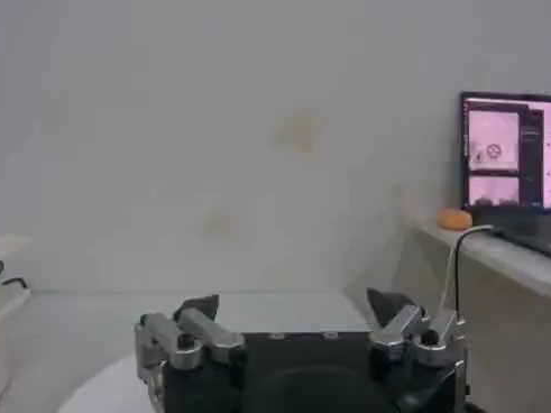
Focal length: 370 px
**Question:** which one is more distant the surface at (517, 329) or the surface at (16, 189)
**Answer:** The surface at (517, 329) is more distant.

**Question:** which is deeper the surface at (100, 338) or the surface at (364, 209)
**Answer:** Looks like the surface at (364, 209).

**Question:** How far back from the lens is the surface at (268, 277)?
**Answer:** Estimated at 732 mm.

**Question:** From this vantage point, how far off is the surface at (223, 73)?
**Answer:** Around 662 mm.

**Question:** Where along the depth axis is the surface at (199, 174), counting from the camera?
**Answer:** Roughly 684 mm from the viewpoint.

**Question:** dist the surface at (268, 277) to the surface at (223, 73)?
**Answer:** Around 396 mm, point to point.

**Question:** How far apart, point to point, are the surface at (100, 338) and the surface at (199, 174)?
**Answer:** They're about 317 mm apart.

